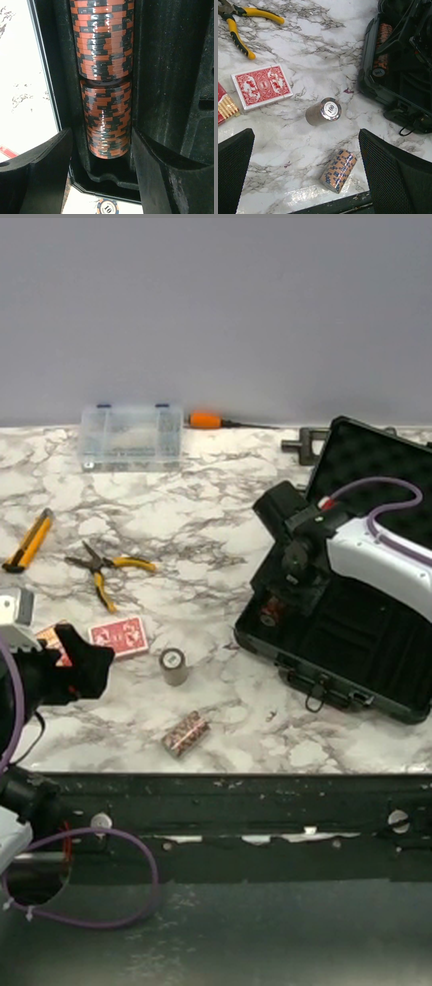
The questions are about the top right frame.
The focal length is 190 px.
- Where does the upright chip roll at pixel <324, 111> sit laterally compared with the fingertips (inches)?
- Close to 0.9 in to the right.
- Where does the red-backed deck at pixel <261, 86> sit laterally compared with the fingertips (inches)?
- Close to 3.3 in to the left.
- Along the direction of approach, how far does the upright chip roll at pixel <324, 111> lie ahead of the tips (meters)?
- Close to 0.114 m.
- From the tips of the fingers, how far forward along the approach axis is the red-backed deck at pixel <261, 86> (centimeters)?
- 15.9 cm more.
